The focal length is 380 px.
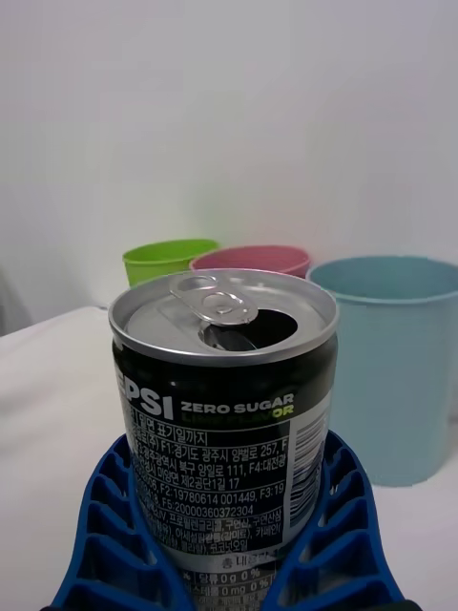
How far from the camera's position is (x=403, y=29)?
1.263 ft

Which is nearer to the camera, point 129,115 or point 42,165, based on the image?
point 129,115

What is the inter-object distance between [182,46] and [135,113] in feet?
0.52

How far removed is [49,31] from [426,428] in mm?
947

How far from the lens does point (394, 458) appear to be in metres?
0.40

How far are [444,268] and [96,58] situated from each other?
69.2 cm

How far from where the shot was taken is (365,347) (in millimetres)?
360

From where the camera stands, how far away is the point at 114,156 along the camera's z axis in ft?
2.50

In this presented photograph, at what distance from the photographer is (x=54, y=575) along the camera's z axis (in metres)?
0.35

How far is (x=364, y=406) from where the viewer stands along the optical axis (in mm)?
389

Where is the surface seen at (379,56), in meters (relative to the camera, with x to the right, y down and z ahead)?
(0.169, -0.276, 0.406)

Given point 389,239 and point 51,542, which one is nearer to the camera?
point 51,542

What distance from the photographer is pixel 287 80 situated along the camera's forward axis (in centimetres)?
48.0

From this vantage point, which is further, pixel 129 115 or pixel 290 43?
pixel 129 115

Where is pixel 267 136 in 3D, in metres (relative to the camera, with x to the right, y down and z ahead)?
(0.060, -0.243, 0.526)

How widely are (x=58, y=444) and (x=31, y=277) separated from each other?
0.93m

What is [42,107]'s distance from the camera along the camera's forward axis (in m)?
0.86

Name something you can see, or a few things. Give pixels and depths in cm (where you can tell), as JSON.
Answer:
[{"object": "light blue bin", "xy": [402, 363], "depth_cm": 35.5}, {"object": "pink bin", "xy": [252, 259], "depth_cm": 58.7}, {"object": "can", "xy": [226, 410]}]
